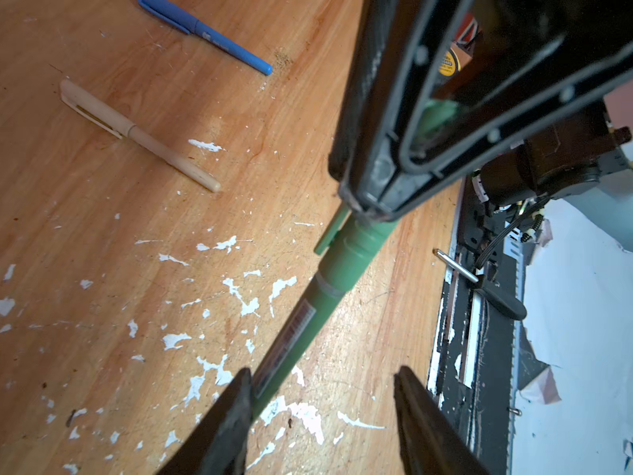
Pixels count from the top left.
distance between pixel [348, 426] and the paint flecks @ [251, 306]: 132 mm
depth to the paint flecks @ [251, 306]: 235 mm
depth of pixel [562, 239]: 415 mm
